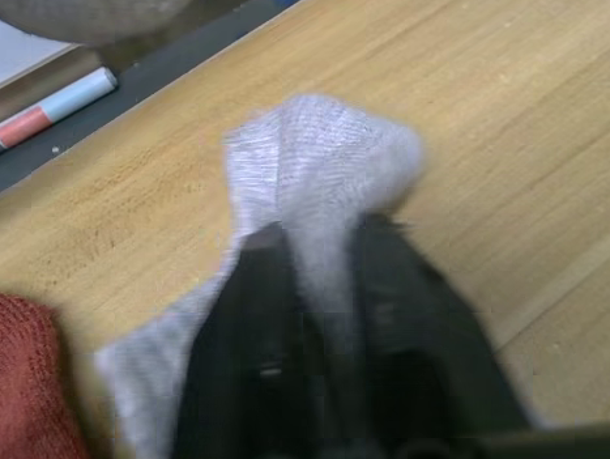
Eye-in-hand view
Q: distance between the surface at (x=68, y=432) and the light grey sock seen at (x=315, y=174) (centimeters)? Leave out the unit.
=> 6.8
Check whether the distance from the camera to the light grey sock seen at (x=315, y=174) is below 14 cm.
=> Yes.
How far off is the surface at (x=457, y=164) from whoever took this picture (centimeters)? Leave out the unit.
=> 11.8
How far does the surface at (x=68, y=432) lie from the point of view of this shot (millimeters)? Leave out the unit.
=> 94
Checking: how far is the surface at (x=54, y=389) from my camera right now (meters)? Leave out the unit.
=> 0.099
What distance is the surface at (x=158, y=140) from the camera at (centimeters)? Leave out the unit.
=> 13.2
